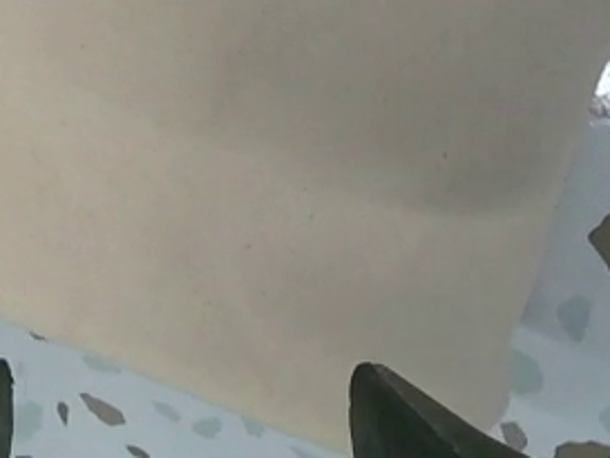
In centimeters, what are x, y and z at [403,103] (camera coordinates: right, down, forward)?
(2.2, -2.8, 20.5)

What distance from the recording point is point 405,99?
8.05 inches

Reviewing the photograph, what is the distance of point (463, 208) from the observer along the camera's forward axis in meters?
0.215

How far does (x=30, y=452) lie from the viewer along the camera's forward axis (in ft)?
1.222

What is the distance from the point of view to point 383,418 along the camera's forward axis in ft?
0.416

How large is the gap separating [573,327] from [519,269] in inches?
1.51

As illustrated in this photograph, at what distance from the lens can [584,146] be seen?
22.5 cm

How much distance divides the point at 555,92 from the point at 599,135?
0.030 metres

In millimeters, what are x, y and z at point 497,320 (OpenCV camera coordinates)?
(48, 23, 230)

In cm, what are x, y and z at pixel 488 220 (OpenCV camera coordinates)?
(4.3, -0.2, 21.6)

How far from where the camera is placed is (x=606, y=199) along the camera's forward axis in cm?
23.0

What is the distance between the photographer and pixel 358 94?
20.7 centimetres

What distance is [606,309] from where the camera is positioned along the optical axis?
9.58 inches

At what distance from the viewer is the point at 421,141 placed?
0.208 meters
